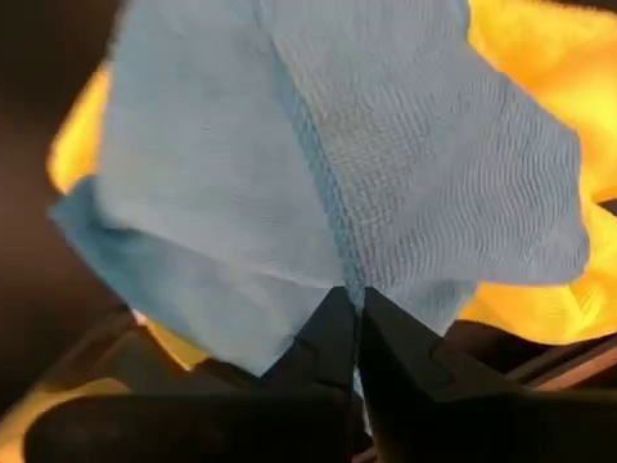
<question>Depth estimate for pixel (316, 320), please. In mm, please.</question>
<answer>84 mm</answer>
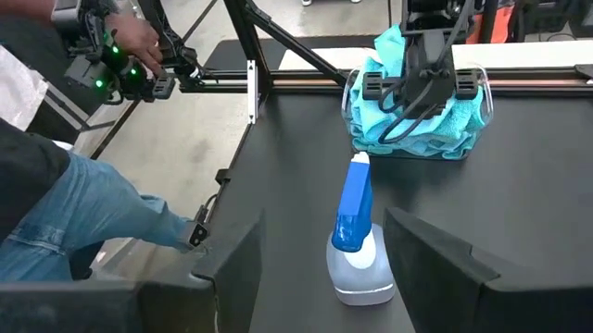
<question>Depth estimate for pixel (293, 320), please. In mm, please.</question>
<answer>479 mm</answer>
